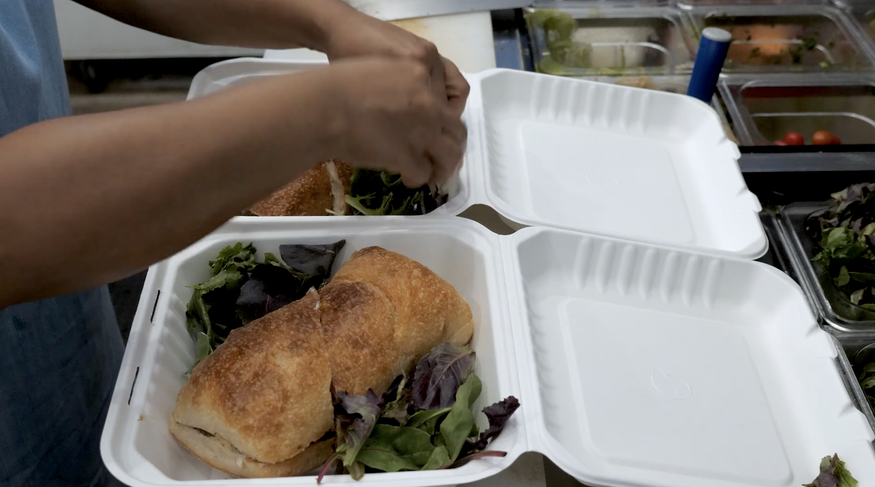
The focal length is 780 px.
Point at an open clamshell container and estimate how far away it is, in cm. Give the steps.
Location: (587, 159)
Edges: (202, 72), (758, 203)
Size in pixels = √((758 - 202)² + (203 - 72)²) = 571 px
True size ≈ 45.1 cm
Depth = focal length × true size / size in pixels = 780 × 45.1 / 571 = 61.6 cm
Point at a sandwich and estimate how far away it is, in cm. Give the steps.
Location: (314, 365)
Edges: (188, 449), (440, 278)
Size in pixels = √((440 - 188)² + (449 - 278)²) = 305 px
True size ≈ 16.7 cm
Depth = focal length × true size / size in pixels = 780 × 16.7 / 305 = 42.7 cm
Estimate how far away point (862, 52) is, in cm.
78.7
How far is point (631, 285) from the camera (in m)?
0.54
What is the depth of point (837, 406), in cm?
46.1
